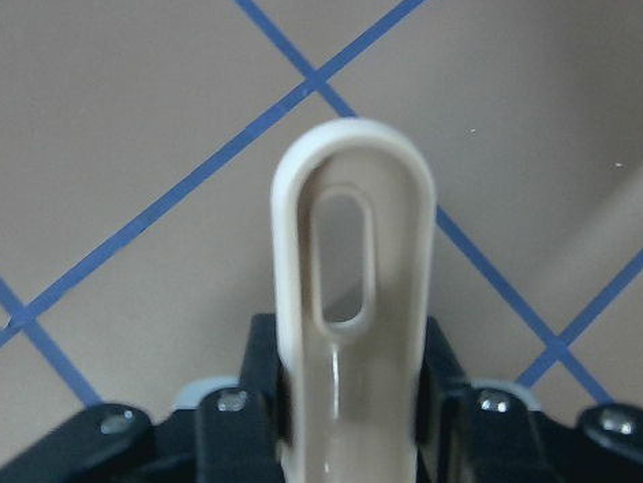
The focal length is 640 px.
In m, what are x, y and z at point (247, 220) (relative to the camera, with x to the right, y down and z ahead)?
(-0.046, -0.013, 0.394)

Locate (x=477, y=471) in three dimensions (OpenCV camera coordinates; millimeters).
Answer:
(21, 31, 88)

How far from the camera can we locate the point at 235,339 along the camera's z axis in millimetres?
382

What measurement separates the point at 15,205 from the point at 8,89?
73 mm

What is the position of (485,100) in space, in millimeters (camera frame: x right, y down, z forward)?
(108, -94, 422)

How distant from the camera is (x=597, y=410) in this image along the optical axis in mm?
113

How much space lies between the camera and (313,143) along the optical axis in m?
0.136

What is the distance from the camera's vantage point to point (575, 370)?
0.407m

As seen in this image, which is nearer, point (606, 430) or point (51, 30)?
point (606, 430)

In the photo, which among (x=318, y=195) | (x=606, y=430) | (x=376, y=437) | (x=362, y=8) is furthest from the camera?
(x=362, y=8)

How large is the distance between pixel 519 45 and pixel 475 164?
8.9 cm

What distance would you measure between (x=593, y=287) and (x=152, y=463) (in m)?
0.370

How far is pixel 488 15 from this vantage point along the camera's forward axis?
42.8 cm

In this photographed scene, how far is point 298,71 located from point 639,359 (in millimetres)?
283

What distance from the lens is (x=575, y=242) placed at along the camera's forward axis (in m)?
0.419

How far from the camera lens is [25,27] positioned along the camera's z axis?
0.387 metres

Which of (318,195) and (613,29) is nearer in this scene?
(318,195)

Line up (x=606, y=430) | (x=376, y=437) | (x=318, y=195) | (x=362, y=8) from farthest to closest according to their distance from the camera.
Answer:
(x=362, y=8)
(x=376, y=437)
(x=318, y=195)
(x=606, y=430)

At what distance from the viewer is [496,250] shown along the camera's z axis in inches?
16.21

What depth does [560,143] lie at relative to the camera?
42.6cm

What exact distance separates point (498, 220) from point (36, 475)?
0.361 meters

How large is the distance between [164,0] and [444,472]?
1.186 ft
